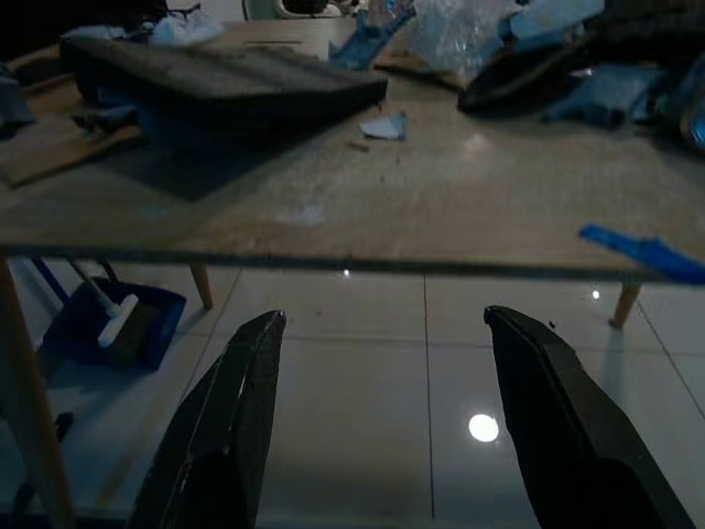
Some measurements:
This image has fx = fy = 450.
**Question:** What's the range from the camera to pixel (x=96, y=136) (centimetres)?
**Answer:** Approximately 40.3 centimetres

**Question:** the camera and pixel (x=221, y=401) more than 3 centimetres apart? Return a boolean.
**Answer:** True

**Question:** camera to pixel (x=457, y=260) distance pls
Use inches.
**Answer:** Approximately 10.0 inches

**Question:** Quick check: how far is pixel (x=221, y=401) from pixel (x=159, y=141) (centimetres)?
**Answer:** Approximately 34.3 centimetres

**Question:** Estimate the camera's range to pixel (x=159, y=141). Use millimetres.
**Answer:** Approximately 367 millimetres

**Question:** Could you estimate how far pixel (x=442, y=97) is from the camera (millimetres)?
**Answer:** Approximately 459 millimetres

